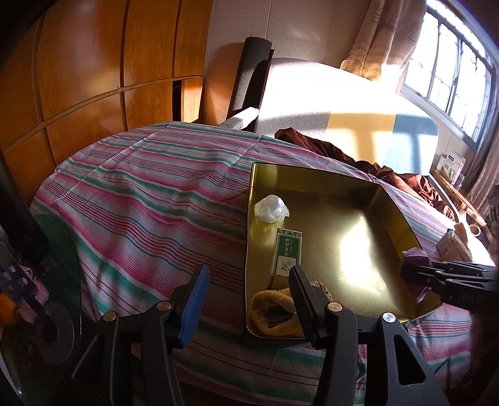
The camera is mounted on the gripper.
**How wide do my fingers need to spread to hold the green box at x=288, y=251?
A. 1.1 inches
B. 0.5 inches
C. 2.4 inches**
A. 1.1 inches

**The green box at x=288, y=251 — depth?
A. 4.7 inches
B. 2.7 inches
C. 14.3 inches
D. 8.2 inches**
D. 8.2 inches

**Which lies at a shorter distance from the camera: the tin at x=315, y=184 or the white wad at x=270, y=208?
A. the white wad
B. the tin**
A. the white wad

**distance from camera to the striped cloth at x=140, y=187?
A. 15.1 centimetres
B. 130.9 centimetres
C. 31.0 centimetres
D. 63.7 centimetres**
C. 31.0 centimetres

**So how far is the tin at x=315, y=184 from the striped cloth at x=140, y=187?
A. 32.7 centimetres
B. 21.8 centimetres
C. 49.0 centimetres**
A. 32.7 centimetres

